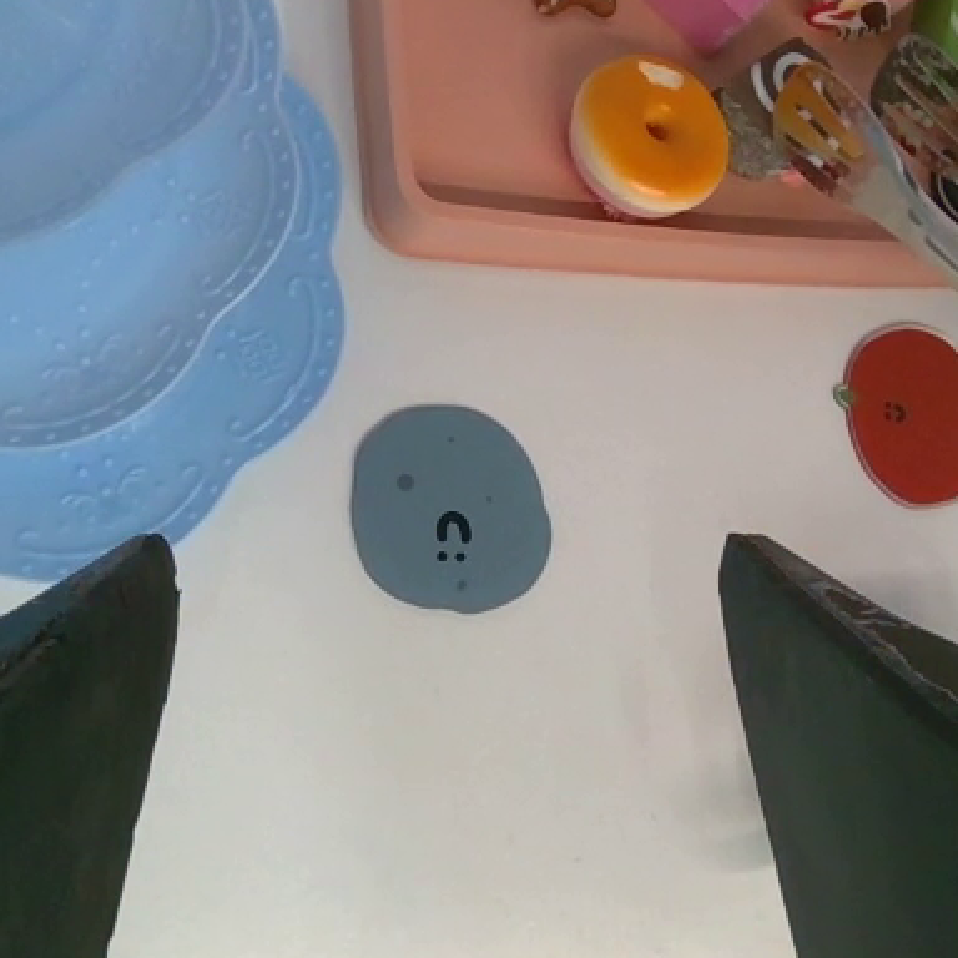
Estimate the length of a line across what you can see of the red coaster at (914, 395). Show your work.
Actual size ≈ 8.7 cm
Opposite edges: (886, 329), (946, 501)
Size in pixels = √((946 − 886)² + (501 − 329)²) = 182 px
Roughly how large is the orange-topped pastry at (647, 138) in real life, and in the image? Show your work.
Actual size ≈ 6.8 cm
Opposite edges: (621, 58), (672, 212)
Size in pixels = √((672 − 621)² + (212 − 58)²) = 162 px
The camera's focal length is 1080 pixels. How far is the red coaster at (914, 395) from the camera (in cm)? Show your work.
Depth = focal length × actual size / size in pixels = 1080 × 8.7 / 182 = 51.6 cm
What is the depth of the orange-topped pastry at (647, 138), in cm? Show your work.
Depth = focal length × actual size / size in pixels = 1080 × 6.8 / 162 = 45.3 cm
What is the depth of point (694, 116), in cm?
44.7
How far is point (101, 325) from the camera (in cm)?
31.3
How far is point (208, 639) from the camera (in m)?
0.411
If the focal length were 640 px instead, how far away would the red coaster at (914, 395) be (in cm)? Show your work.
Depth = focal length × actual size / size in pixels = 640 × 8.7 / 182 = 30.6 cm
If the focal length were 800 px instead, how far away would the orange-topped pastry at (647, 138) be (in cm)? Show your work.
Depth = focal length × actual size / size in pixels = 800 × 6.8 / 162 = 33.6 cm
